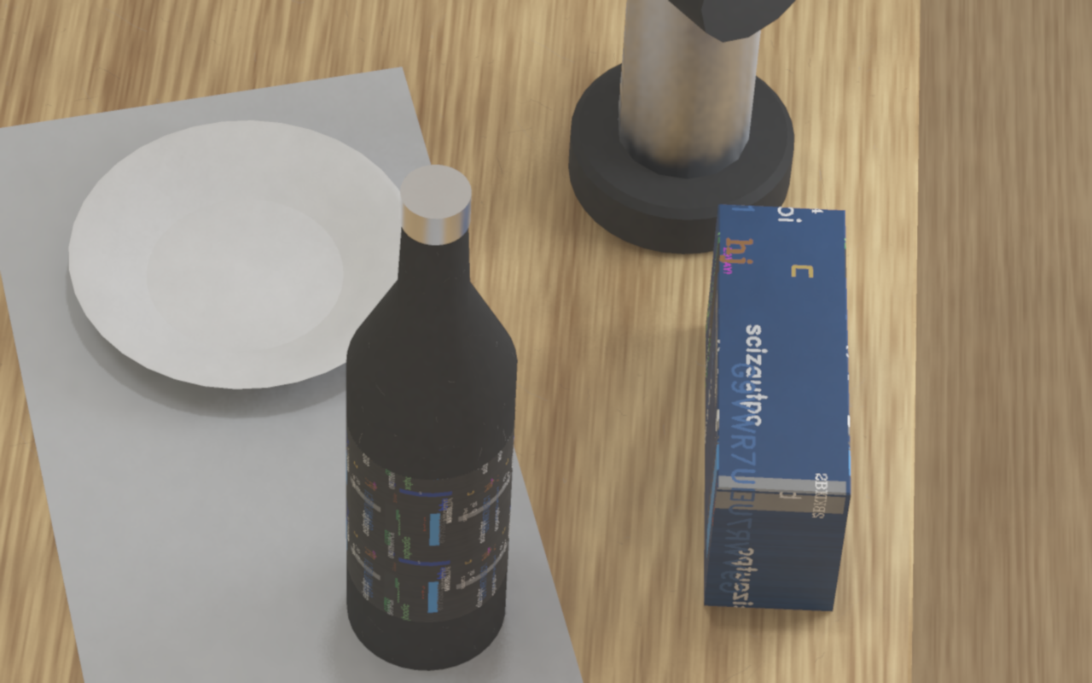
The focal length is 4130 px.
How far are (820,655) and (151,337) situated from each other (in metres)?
0.370

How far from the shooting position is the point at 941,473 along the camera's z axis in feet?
9.233

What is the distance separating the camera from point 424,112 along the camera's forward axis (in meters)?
2.166

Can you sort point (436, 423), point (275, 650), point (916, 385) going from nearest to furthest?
point (436, 423) → point (275, 650) → point (916, 385)

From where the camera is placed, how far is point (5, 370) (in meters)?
2.048

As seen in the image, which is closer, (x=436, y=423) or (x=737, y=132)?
(x=436, y=423)

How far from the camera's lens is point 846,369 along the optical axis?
76.65 inches

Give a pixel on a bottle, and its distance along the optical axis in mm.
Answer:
[429, 446], 1808 mm

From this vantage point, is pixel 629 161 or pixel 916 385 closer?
pixel 629 161

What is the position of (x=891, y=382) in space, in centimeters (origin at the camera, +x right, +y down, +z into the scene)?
(17.3, 2.0, 206.4)

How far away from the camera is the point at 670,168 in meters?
2.093

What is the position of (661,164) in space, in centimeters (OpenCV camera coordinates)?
(5.9, -9.0, 209.2)

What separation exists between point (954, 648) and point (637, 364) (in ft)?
2.366

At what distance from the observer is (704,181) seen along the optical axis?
2.097 meters

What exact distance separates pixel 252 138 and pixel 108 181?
0.260 feet

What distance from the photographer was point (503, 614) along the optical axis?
195.8cm

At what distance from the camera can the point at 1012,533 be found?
278.5cm

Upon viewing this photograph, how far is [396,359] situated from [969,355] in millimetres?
1150
